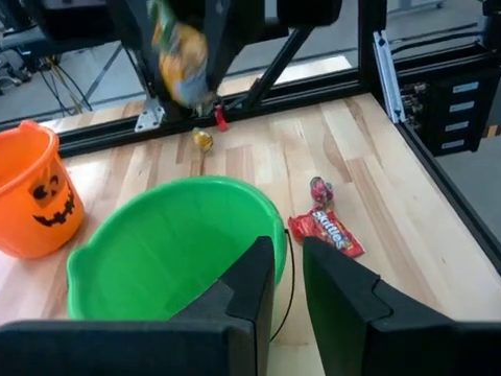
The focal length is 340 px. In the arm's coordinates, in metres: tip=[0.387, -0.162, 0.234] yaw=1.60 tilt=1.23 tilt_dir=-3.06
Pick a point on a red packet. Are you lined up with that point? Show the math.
Red packet: at (329, 231)
Spot straight below the gripper: below the image
Gap right in the image ≈ 0.040 m
Gap up in the image ≈ 0.197 m
Image right, in the arm's axes = (cos(yaw), sin(yaw)) = (cos(1.60), sin(1.60)) = (-0.029, 1.000)
Image up, in the arm's axes = (-sin(yaw), cos(yaw)) = (-1.000, -0.029)
Move = gap right × image right + gap up × image up = 0.040 × (-0.029, 1.000) + 0.197 × (-1.000, -0.029) = (-0.198, 0.034) m
Goal = tip + move = (0.387, -0.162) + (-0.198, 0.034) = (0.189, -0.128) m
Distance to move = √((-0.198)² + 0.034²) = 0.201 m
Lined up (within 0.02 m)? 0.201 ≥ 0.02, so no
